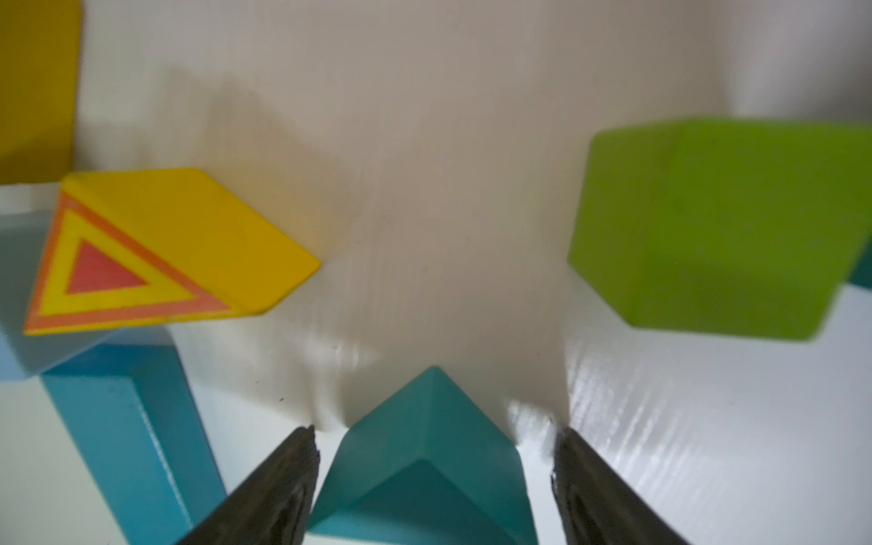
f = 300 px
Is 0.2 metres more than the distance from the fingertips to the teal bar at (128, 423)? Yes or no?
yes
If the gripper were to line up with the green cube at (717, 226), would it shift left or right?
right
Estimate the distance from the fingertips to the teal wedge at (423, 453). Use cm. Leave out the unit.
3.2
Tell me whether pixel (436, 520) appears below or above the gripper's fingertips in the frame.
below
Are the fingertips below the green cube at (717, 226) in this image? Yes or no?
yes
